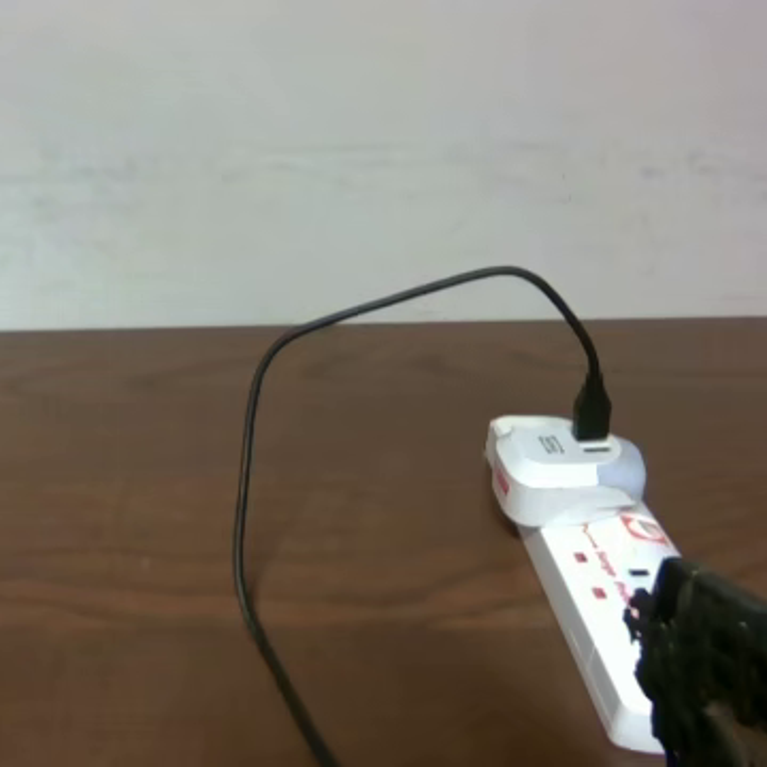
If this photo were rotated a quarter turn clockwise, which part would the socket at 586,555 end up in, bottom or top? bottom
If the gripper moved sideways into the charger at 540,471, which side of the gripper, right or left, would lead into the contact, as the camera sees it? right
From the camera's own point of view, is the socket at 586,555 toward its left or right? right
Would panning the wrist camera slightly left bring the charger at 540,471 nearer the image centre? no
